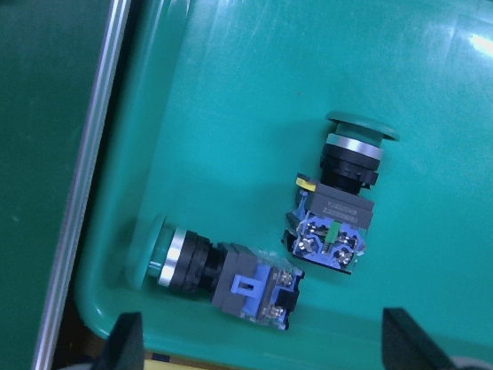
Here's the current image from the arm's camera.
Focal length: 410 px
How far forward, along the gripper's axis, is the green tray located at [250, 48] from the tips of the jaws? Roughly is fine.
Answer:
8 centimetres in the pointing direction.
